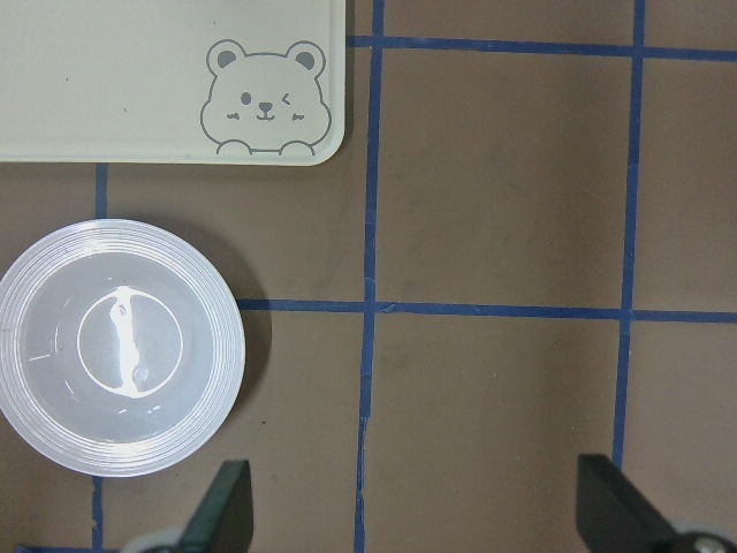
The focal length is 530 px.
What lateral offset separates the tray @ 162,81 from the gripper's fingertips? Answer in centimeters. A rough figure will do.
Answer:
20 cm left.
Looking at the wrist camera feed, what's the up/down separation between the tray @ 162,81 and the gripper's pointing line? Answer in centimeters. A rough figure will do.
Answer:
20 cm up.
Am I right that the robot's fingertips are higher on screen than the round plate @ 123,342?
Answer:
No.
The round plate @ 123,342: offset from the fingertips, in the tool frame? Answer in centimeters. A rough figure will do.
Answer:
24 cm left, then 3 cm down, then 32 cm forward.
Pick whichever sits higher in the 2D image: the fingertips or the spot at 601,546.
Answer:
The fingertips.
